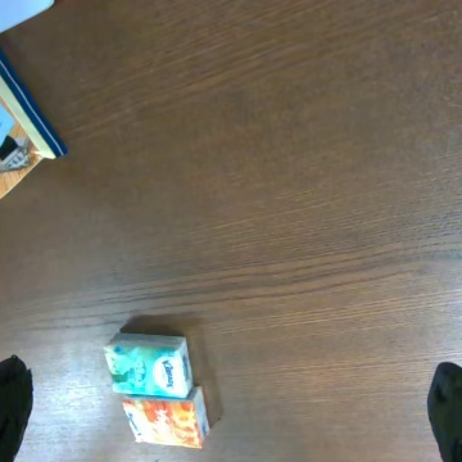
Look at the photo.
**Question:** Which vertical direction in the frame moves the gripper toward the orange-edged box near column 168, row 421?
[A] down
[B] up
**Answer:** [A] down

**Question:** left or right: the orange-edged box near column 168, row 421 position relative to gripper in the image?
[A] left
[B] right
**Answer:** [A] left

**Question:** The spot occupied by the teal pack near column 148, row 358 is where the orange-edged box near column 168, row 421 needs to end up; what move in the camera's left/right, up/down and forward/back directions gets it there?
[A] 16 millimeters to the left / 63 millimeters up / 15 millimeters back
[B] 16 millimeters to the left / 63 millimeters down / 15 millimeters back
**Answer:** [A] 16 millimeters to the left / 63 millimeters up / 15 millimeters back

